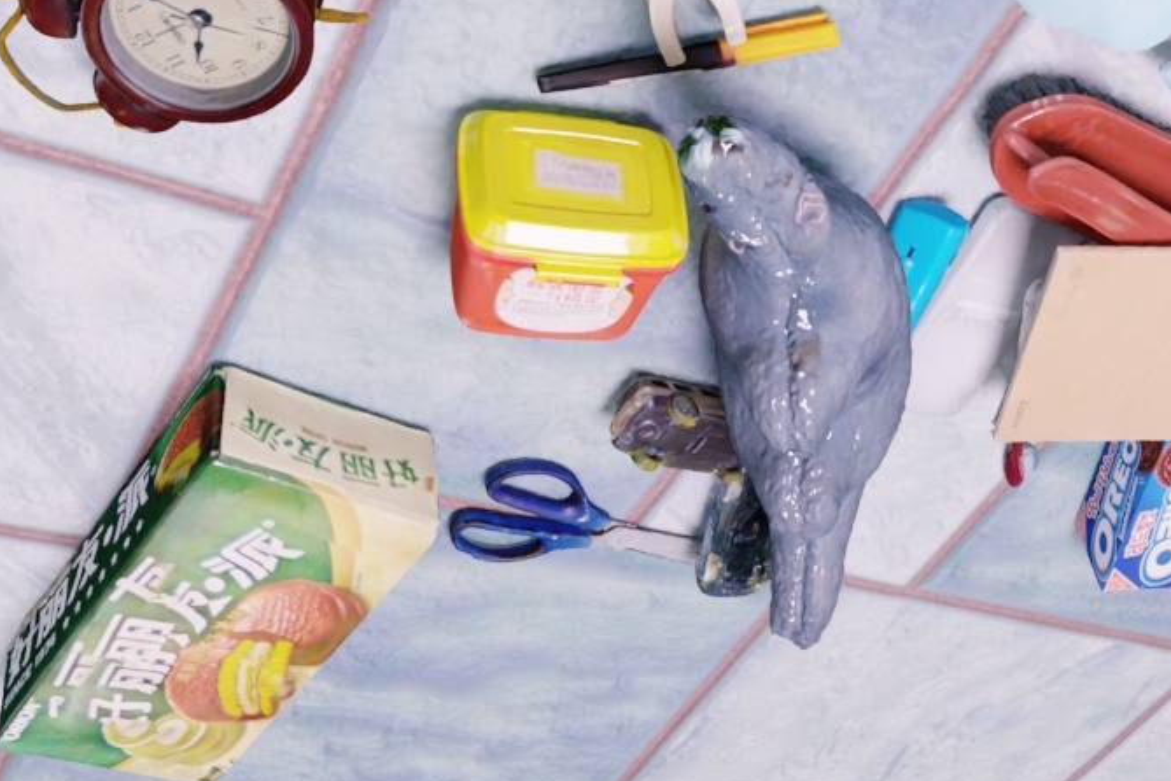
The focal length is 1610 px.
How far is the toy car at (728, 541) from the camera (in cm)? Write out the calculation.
Endpoints: (732, 470), (732, 596)
Physical span ≈ 6.8 cm
Span in pixels = 596 − 470 = 126 px
Depth = focal length × physical span / span in pixels = 1610 × 6.8 / 126 = 86.9 cm
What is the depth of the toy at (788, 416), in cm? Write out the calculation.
Endpoints: (704, 116), (816, 642)
Physical span ≈ 23.4 cm
Span in pixels = √((816 − 704)² + (642 − 116)²) = 538 px
Depth = focal length × physical span / span in pixels = 1610 × 23.4 / 538 = 70.0 cm
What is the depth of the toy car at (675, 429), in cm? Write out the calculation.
Endpoints: (609, 424), (728, 424)
Physical span ≈ 5.9 cm
Span in pixels = 728 − 609 = 119 px
Depth = focal length × physical span / span in pixels = 1610 × 5.9 / 119 = 79.8 cm
